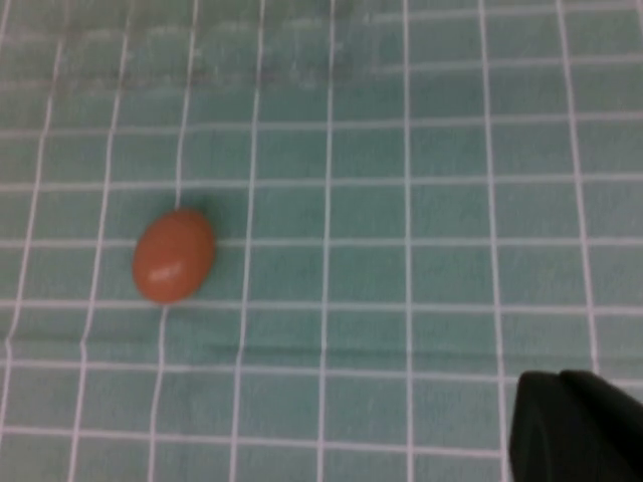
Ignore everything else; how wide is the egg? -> Just about 42 mm.
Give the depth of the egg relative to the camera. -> The depth is 333 mm.
